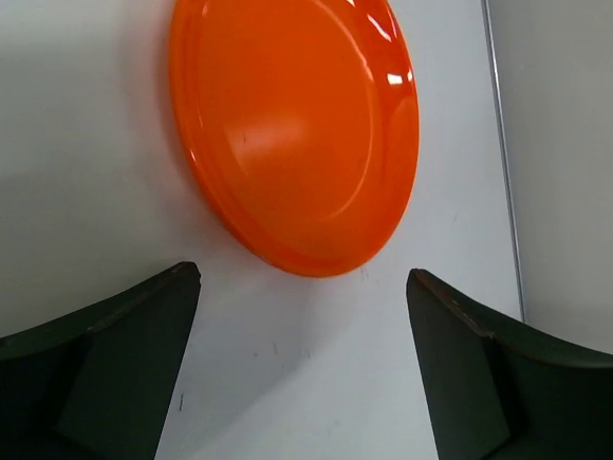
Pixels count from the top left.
The distance from the camera to the spot at pixel x=15, y=270 is four inches.
Along the depth axis, the spot at pixel x=553, y=209 lies beyond the spot at pixel x=326, y=147 by ten inches.
Comparing the spot at pixel x=194, y=36 and the spot at pixel x=586, y=165, the more distant object is the spot at pixel x=586, y=165.
The direct distance between the spot at pixel x=553, y=209 and the spot at pixel x=15, y=270 works out to twenty inches.
Measured from the camera, the spot at pixel x=467, y=208 sits behind the spot at pixel x=39, y=26 by eight inches.
The distance separating the spot at pixel x=326, y=147 and the spot at pixel x=194, y=36 is roughly three inches.
The segment joining the spot at pixel x=39, y=26 and the spot at pixel x=467, y=208 has a length of twelve inches.
